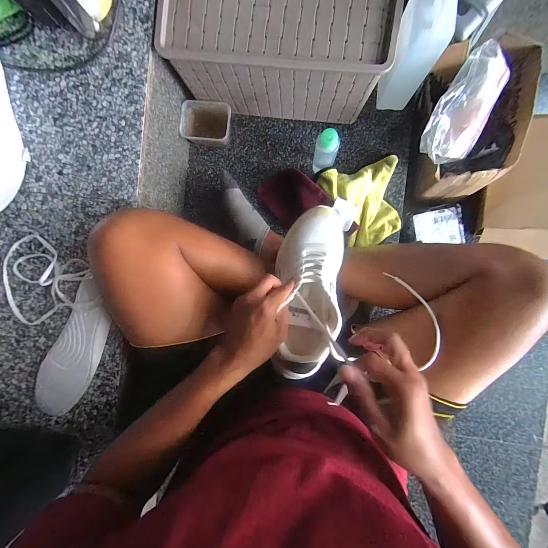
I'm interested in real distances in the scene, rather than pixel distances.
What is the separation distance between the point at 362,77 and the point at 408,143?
0.220m

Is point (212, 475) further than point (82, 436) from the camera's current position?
No

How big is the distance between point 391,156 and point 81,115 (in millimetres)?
597

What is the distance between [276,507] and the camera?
0.234 m

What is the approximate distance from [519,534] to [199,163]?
1.307 metres

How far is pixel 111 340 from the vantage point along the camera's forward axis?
0.456 m

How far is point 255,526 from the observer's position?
8.53 inches

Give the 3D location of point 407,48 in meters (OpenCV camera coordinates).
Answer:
(0.221, -0.374, 0.434)

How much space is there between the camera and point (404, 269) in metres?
0.458

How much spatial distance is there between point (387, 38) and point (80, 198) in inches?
22.49

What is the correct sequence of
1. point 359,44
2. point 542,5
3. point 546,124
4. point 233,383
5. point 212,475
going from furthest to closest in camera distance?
point 542,5 > point 546,124 > point 359,44 > point 233,383 > point 212,475

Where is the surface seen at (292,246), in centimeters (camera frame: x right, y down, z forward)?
(3.1, -4.6, 43.5)

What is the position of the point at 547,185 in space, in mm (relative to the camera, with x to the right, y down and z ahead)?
(622, -201, 597)

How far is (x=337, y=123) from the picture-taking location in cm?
59.4

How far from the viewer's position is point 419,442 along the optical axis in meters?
0.256

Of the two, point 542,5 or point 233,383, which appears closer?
point 233,383

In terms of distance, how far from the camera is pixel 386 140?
597 millimetres

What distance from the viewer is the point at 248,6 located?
1.434 ft

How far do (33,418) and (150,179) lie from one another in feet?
1.563

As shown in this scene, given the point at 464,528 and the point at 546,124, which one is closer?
the point at 464,528

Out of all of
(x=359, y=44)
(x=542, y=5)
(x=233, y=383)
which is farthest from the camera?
(x=542, y=5)

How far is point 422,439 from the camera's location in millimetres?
258

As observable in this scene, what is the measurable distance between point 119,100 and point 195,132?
0.192m
